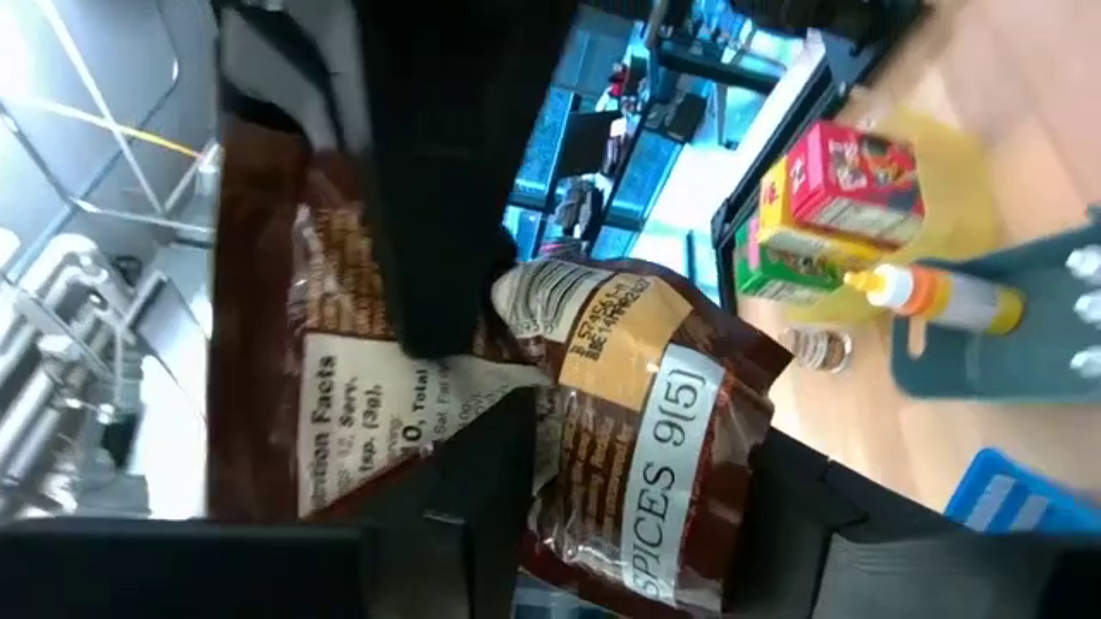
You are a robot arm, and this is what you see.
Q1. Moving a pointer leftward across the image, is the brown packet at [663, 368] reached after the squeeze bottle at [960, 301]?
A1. yes

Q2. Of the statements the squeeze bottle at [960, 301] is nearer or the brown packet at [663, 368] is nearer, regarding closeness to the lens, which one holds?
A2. the brown packet is nearer

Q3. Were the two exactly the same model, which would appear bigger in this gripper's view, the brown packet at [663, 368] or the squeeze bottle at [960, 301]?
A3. the brown packet

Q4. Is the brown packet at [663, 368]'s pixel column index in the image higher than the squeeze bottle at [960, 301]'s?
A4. no

